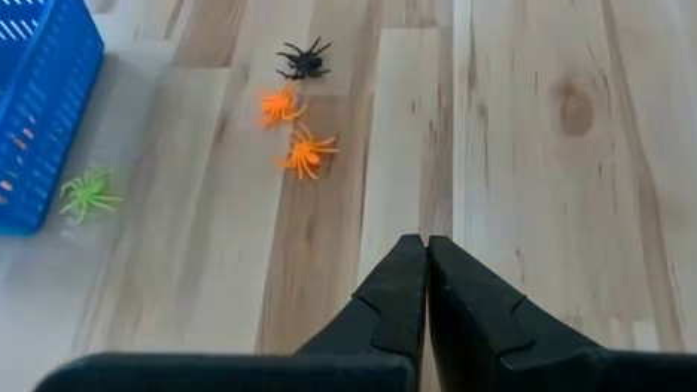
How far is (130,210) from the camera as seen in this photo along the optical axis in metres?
0.262

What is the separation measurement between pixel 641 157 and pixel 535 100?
0.199ft

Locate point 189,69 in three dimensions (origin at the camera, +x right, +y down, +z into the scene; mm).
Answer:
(-95, -77, 296)

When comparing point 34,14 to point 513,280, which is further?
point 34,14

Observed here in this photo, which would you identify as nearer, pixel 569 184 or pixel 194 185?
pixel 569 184

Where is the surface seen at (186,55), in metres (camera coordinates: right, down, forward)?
(-0.098, -0.086, 0.300)

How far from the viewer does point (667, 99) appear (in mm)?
244

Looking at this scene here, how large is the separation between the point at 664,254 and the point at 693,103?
3.50 inches

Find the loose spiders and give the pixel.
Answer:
[303, 152]

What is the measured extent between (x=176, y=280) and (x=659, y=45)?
0.950 ft

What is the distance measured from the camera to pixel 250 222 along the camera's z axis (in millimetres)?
249

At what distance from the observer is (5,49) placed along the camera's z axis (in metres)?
0.316

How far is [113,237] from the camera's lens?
10.13 inches

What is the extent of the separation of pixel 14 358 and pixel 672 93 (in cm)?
35.5

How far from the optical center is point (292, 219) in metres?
0.247

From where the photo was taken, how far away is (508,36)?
0.274 meters

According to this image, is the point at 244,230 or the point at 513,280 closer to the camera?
the point at 513,280

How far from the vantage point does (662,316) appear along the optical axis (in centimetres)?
20.3
